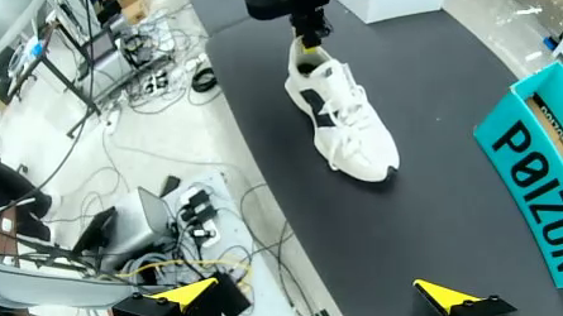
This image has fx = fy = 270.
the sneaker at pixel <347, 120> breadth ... 10 cm
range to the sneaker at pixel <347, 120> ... 41 cm
